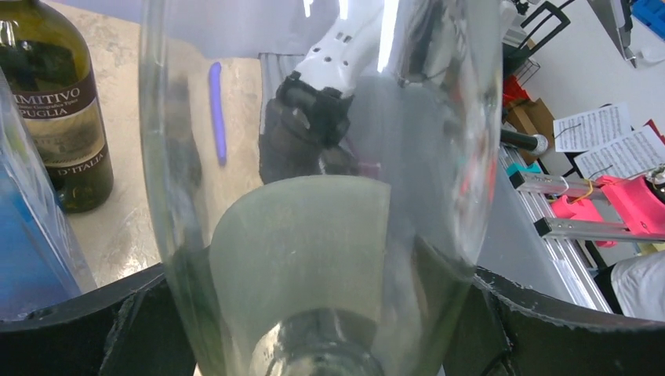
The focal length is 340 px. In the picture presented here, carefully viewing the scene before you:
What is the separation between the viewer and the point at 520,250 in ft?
1.915

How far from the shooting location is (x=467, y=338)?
3.79 inches

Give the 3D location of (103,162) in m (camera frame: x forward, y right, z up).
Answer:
(0.337, -0.237, 0.029)

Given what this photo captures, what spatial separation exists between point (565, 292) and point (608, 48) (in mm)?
1748

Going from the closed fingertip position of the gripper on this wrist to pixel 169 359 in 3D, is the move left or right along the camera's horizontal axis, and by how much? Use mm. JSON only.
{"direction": "left", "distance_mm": 44}

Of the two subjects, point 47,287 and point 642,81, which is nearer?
point 47,287

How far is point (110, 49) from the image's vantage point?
1.690 feet

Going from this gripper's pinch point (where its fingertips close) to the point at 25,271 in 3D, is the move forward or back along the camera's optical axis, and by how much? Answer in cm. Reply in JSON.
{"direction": "forward", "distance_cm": 2.1}

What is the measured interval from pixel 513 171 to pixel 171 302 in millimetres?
753

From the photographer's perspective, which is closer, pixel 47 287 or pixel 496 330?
pixel 496 330

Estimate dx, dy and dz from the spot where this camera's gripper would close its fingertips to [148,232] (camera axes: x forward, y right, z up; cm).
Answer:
(22.8, -20.5, -2.2)

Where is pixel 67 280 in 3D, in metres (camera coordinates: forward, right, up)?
(0.195, -0.158, -0.052)

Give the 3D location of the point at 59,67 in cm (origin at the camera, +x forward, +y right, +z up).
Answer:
(24.4, -20.3, 9.0)

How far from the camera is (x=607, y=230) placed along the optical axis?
690 mm

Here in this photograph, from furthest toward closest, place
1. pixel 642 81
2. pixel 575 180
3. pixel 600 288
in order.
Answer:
pixel 642 81
pixel 575 180
pixel 600 288

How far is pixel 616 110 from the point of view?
1476 mm

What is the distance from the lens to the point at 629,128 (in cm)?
144.1

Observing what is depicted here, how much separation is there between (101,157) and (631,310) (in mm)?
893

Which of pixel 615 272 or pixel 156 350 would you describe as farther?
pixel 615 272

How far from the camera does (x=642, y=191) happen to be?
0.725m

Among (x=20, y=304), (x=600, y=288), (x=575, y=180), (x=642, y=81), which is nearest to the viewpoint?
(x=20, y=304)

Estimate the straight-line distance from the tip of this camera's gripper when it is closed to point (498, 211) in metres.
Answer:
0.564

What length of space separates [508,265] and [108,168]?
22.81 inches

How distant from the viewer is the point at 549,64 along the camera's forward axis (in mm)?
1936

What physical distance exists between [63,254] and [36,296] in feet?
0.108

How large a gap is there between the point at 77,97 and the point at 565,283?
0.724 m

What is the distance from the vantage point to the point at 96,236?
35.5cm
